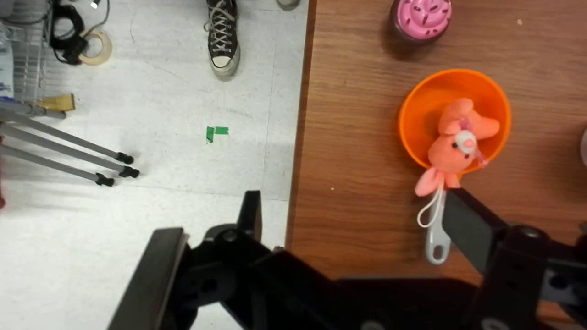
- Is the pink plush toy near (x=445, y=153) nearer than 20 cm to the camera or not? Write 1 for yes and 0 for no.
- 0
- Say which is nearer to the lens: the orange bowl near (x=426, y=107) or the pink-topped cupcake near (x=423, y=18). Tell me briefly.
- The pink-topped cupcake is nearer.
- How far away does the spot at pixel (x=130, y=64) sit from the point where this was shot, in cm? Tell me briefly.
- The spot at pixel (x=130, y=64) sits about 109.9 cm away.
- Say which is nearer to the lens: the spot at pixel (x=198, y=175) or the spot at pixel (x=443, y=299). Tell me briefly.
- The spot at pixel (x=443, y=299) is closest.
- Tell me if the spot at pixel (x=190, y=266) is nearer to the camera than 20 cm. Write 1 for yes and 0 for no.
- 1
